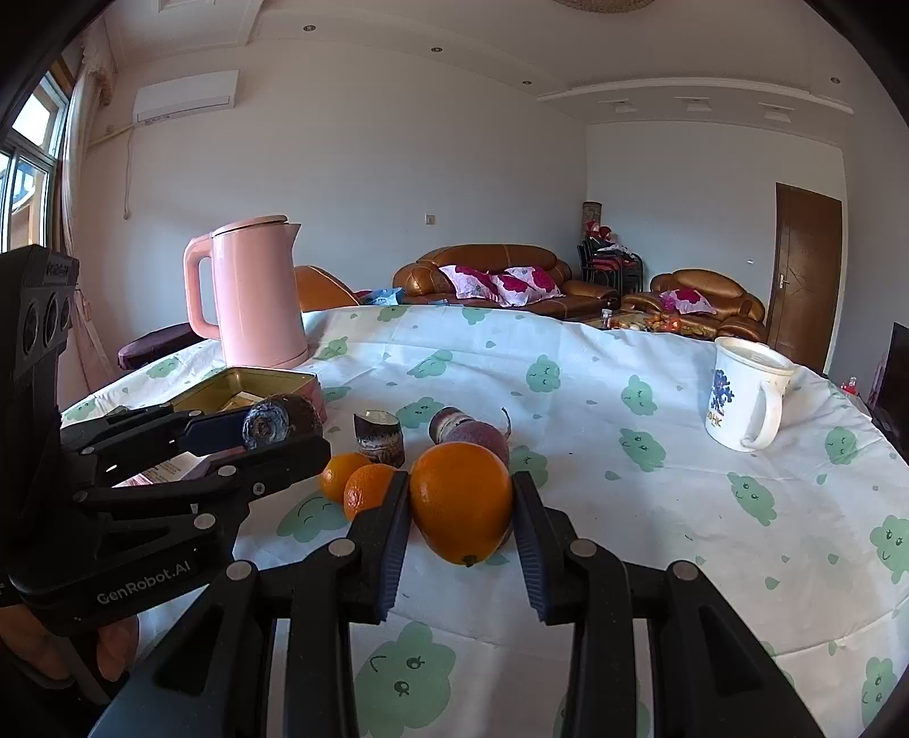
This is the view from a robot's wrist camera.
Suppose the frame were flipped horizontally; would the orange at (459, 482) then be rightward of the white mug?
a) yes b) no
a)
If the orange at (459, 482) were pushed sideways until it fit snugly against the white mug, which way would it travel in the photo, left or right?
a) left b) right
b)
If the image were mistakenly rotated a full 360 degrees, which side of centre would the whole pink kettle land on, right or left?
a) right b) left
b)
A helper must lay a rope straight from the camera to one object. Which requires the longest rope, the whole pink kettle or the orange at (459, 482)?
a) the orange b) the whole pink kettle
b)
